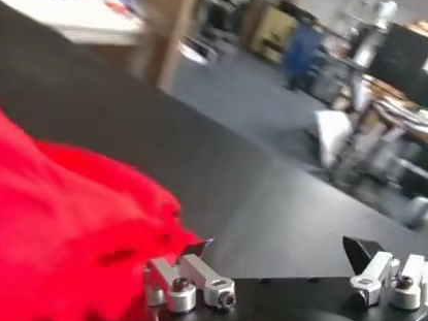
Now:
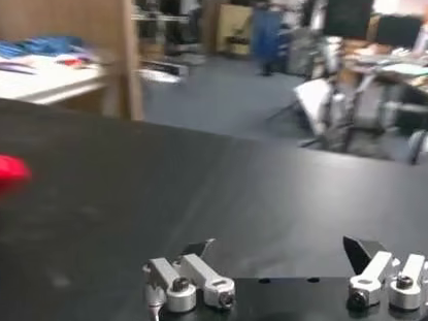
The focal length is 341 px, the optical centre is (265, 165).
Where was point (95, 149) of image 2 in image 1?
[120, 117]
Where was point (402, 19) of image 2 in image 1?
out of view
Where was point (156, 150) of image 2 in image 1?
[191, 143]
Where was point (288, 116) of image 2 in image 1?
[301, 136]
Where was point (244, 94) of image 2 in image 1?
[264, 99]
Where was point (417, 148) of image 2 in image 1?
[419, 214]
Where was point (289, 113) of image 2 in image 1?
[303, 134]
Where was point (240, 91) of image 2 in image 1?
[261, 95]
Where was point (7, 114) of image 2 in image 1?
[29, 37]
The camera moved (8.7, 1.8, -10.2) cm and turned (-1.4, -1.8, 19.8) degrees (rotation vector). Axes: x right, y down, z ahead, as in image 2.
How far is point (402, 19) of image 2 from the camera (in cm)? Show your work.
Match in image 1: out of view, so can't triangulate
Depth ≈ 350.5 cm
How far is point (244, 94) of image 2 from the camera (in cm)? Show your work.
Match in image 1: (264, 99)
Lens distortion: small
Without the rotation = (264, 99) rotated by (1.4, 1.8, -19.8) degrees = (251, 93)
Parallax in x = 251 - 244 = 7 px, too small to triangulate
Depth ≈ 436.3 cm
